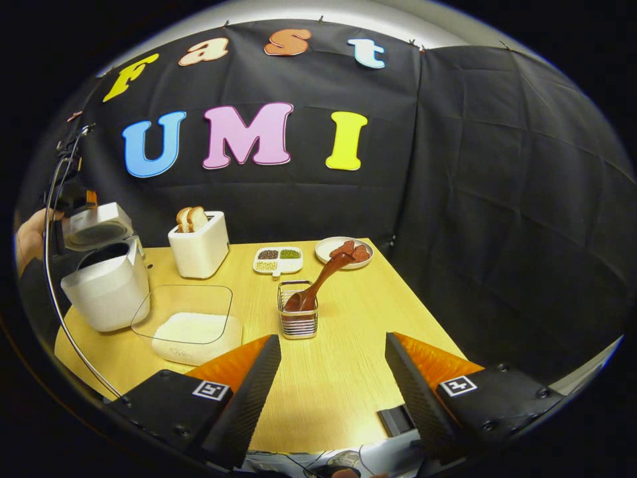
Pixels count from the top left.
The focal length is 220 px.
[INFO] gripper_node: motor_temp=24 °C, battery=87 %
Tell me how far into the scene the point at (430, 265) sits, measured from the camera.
Maybe 86.0 cm.

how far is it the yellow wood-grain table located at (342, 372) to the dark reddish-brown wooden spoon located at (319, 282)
Around 20.5 cm.

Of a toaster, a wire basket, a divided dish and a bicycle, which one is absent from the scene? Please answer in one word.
Bicycle

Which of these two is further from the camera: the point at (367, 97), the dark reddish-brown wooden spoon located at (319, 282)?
The point at (367, 97) is more distant.

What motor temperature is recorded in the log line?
The recorded motor temperature is 24 °C.

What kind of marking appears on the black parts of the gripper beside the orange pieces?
Black-and-white square markers

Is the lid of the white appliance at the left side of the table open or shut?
The lid of the white appliance is open.

